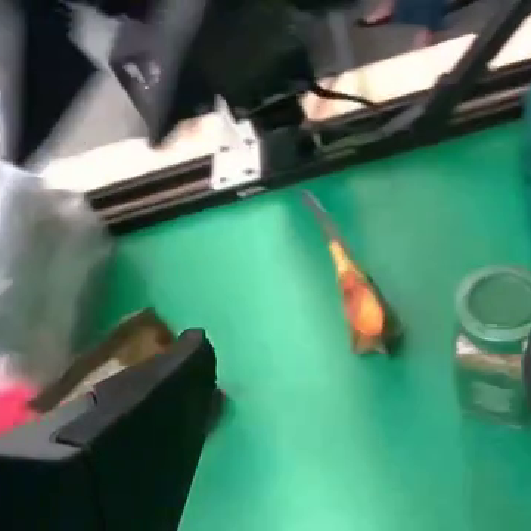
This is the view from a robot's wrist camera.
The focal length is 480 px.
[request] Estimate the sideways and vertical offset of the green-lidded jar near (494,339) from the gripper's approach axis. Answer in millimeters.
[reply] 55 mm to the right and 32 mm down
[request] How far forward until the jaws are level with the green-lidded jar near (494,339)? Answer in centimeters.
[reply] About 6.7 cm
